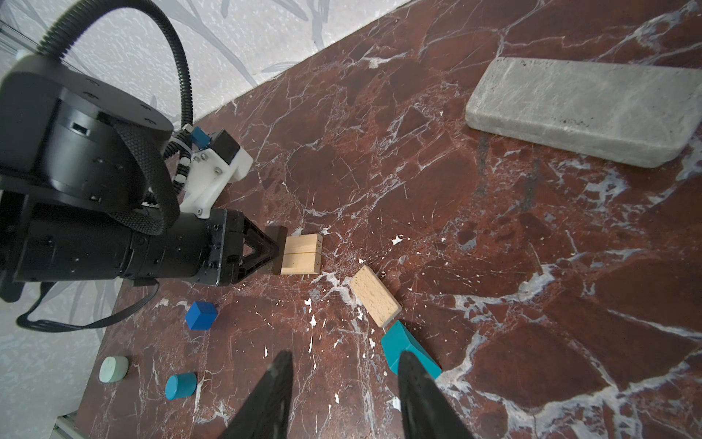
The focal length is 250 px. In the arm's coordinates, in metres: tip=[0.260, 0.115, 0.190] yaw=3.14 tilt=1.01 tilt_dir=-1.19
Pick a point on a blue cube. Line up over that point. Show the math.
Blue cube: pixel (201, 316)
Spot straight below the gripper: (436, 350)
Gap right in the picture ≈ -0.341 m
Gap up in the picture ≈ 0.045 m
Picture right, in the arm's axes = (cos(yaw), sin(yaw)) = (cos(3.14), sin(3.14)) = (-1.000, 0.002)
Picture up, in the arm's axes = (-sin(yaw), cos(yaw)) = (-0.002, -1.000)
Move = gap right · picture right + gap up · picture up = -0.341 · (-1.000, 0.002) + 0.045 · (-0.002, -1.000) = (0.341, -0.046) m
Goal = tip + move = (0.260, 0.115) + (0.341, -0.046) = (0.601, 0.069) m
Distance to move = √(0.341² + (-0.046)²) = 0.344 m
Lined up already (within 0.02 m)? 0.344 ≥ 0.02, so no
